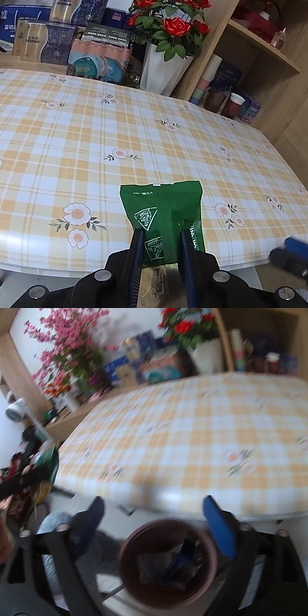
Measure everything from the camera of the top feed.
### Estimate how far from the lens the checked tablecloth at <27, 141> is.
35 centimetres

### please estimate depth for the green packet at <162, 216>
12 centimetres

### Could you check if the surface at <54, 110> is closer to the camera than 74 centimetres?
Yes

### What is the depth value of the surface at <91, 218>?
28 centimetres

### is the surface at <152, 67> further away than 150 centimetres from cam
No

